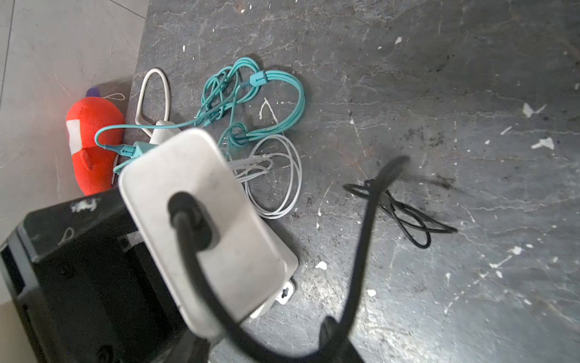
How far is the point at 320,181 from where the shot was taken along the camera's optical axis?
0.966ft

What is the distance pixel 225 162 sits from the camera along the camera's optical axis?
84 millimetres

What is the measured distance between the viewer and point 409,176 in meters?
0.250

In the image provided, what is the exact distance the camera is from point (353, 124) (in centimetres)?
27.7

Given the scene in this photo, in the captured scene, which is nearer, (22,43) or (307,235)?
(307,235)

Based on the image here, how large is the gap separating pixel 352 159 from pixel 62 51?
1.881ft

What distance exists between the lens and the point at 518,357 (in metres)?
0.212

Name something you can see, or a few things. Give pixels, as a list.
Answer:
- cable [363,257]

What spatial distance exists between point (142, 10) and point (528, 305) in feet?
2.439

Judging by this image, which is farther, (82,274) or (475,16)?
(475,16)

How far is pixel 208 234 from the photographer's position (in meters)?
0.078

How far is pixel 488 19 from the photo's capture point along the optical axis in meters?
0.222

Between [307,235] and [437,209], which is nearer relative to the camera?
[437,209]

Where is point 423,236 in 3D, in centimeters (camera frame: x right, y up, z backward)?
(11.1, -4.3, -24.4)

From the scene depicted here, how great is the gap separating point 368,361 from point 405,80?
0.799 ft

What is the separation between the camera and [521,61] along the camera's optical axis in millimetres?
212

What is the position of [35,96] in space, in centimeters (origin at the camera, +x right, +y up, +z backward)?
(-47.7, 15.0, -46.2)

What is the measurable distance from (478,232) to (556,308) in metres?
0.059
